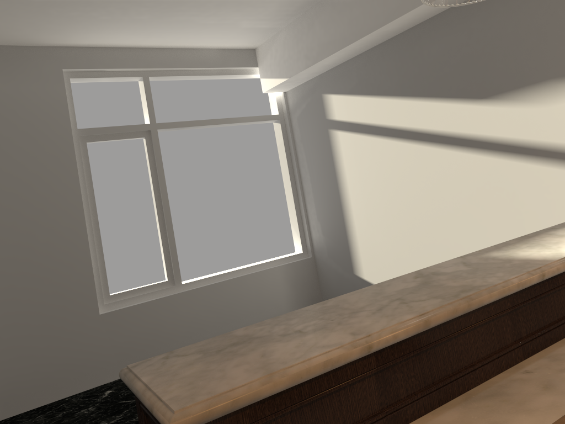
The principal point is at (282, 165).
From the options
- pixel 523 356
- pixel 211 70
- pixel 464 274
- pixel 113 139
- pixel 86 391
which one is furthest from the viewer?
pixel 211 70

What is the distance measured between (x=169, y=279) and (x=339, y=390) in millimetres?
4110

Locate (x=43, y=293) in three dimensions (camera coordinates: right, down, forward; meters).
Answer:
(-1.99, 1.06, 4.04)

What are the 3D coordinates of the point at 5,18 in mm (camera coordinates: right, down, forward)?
(-2069, -1102, 3643)

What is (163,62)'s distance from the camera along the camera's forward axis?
4891 mm

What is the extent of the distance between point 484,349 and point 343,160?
3834 mm

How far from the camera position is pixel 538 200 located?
10.4 ft

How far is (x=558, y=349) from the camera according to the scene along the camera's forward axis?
1124mm

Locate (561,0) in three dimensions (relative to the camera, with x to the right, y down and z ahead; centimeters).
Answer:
(166, -99, 290)

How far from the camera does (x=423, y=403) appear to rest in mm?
931

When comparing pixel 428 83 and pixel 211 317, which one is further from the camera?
pixel 211 317

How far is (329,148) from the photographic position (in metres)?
5.02

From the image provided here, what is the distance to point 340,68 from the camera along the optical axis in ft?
15.5

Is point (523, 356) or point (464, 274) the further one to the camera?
point (464, 274)

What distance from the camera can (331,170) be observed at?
199 inches

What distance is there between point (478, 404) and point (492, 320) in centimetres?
20

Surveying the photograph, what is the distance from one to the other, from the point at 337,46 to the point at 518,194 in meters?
1.92

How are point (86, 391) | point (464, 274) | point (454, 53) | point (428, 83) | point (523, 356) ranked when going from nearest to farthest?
1. point (523, 356)
2. point (464, 274)
3. point (454, 53)
4. point (428, 83)
5. point (86, 391)

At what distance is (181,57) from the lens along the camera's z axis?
197 inches

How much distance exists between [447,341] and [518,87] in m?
2.66

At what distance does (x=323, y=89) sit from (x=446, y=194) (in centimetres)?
177

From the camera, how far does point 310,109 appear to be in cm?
523
